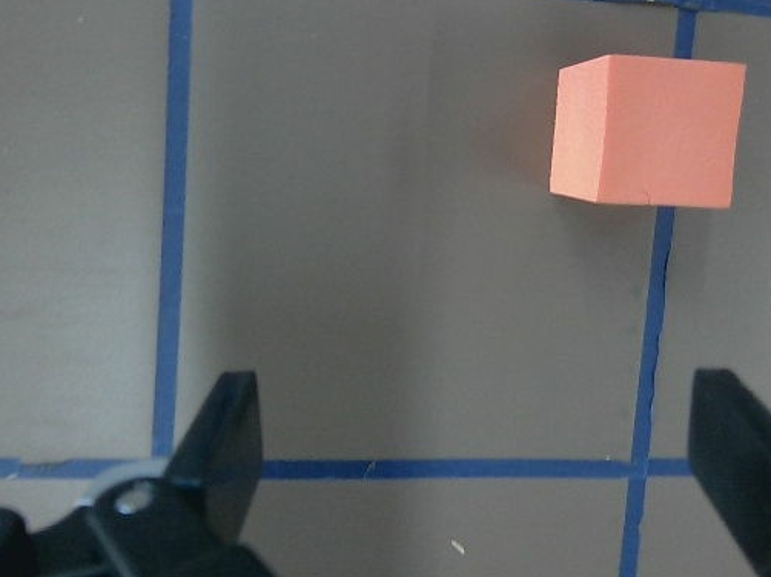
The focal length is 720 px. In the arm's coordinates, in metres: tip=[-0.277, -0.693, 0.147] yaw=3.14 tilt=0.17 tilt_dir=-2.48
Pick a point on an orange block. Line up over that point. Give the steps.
Orange block: at (645, 125)
Spot straight below the gripper: (404, 261)
Gap right in the picture ≈ 0.088 m
Gap up in the picture ≈ 0.059 m
Picture right, in the arm's axes = (cos(yaw), sin(yaw)) = (cos(3.14), sin(3.14)) = (-1.000, 0.002)
Picture up, in the arm's axes = (-sin(yaw), cos(yaw)) = (-0.002, -1.000)
Move = gap right * picture right + gap up * picture up = 0.088 * (-1.000, 0.002) + 0.059 * (-0.002, -1.000) = (-0.088, -0.059) m
Target = tip + move = (-0.277, -0.693) + (-0.088, -0.059) = (-0.365, -0.752) m
Length of the move = sqrt((-0.088)^2 + (-0.059)^2) = 0.106 m
Lined up already (within 0.02 m)? 0.106 >= 0.02, so no
